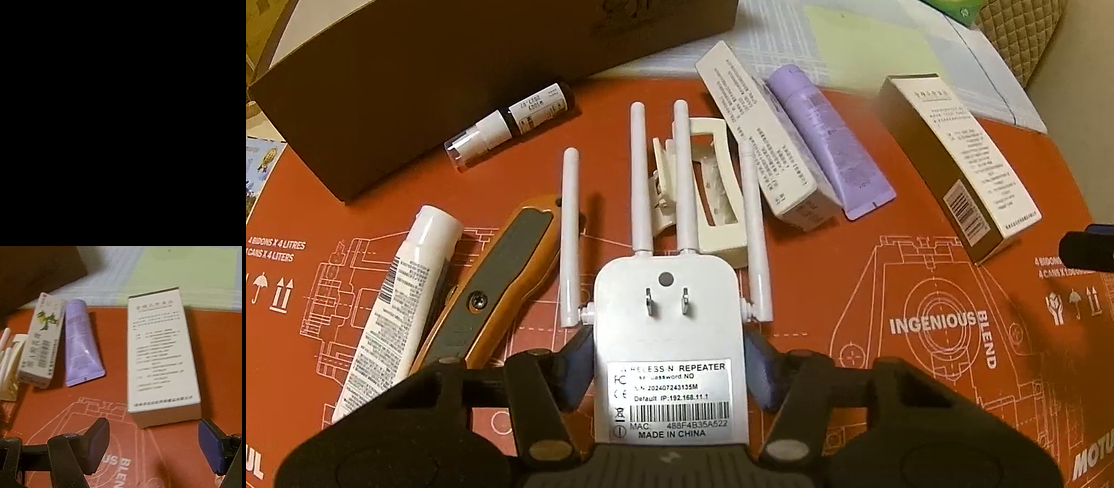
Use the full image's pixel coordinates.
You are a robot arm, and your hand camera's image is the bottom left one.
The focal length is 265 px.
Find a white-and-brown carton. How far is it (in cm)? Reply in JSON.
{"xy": [162, 360], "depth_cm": 23.2}
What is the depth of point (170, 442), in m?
0.225
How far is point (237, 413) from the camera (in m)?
0.227
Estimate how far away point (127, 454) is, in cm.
22.6
